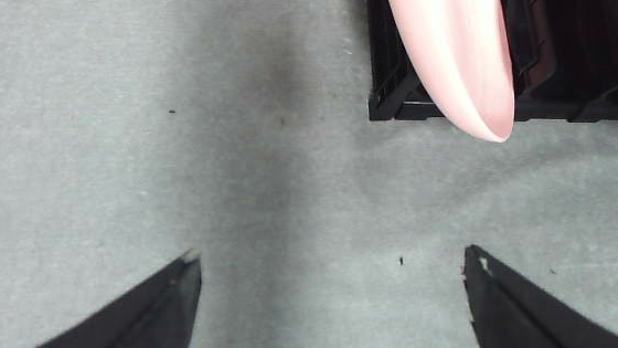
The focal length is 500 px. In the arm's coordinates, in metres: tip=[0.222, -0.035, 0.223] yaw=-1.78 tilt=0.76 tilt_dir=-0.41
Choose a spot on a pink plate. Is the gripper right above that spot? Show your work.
Pink plate: pixel (444, 49)
Where the gripper would land: (274, 312)
Error right in the picture ≈ 0.063 m
Error up in the picture ≈ 0.108 m
Picture right, in the arm's axes = (cos(yaw), sin(yaw)) = (cos(-1.78), sin(-1.78)) = (-0.208, -0.978)
Picture up, in the arm's axes = (-sin(yaw), cos(yaw)) = (0.978, -0.208)
Move = error right × picture right + error up × picture up = 0.063 × (-0.208, -0.978) + 0.108 × (0.978, -0.208) = (0.093, -0.084) m
Target = tip + move = (0.222, -0.035) + (0.093, -0.084) = (0.315, -0.119) m
Distance to move = √(0.093² + (-0.084)²) = 0.125 m
Lined up (within 0.02 m)? 0.125 ≥ 0.02, so no
